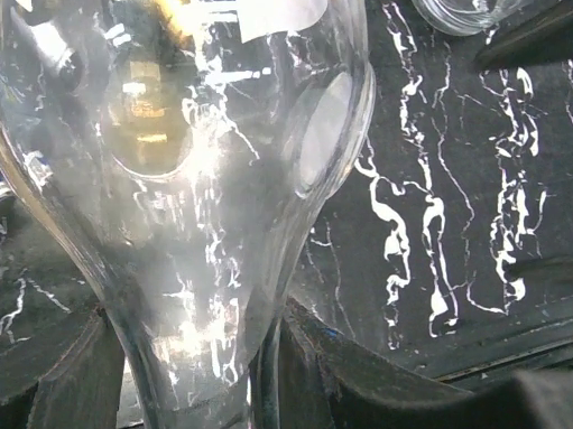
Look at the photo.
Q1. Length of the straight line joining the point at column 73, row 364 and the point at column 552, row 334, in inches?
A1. About 18.4 in apart.

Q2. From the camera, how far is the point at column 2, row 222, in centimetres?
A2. Roughly 28.6 cm.

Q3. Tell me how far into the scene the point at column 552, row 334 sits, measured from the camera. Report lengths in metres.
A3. About 0.458 m.

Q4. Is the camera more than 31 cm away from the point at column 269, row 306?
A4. No.

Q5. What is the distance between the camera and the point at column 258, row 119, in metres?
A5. 0.108 m from the camera.

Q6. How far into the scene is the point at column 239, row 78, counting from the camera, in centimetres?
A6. The point at column 239, row 78 sits about 10.6 cm away.

